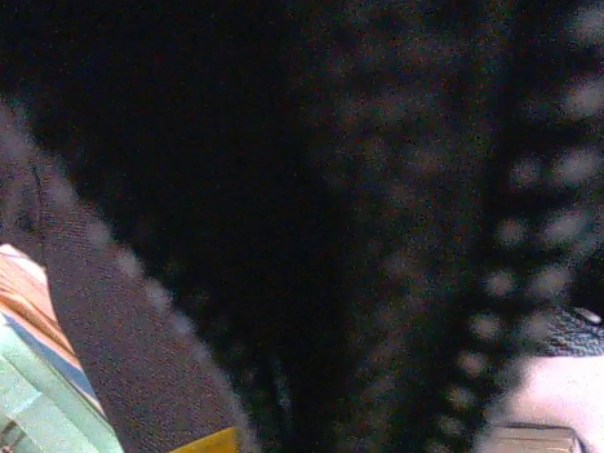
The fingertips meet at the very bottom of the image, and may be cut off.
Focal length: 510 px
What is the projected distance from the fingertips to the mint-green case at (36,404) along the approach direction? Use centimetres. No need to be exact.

29

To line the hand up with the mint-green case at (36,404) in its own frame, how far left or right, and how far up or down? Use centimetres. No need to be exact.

left by 22; down by 25

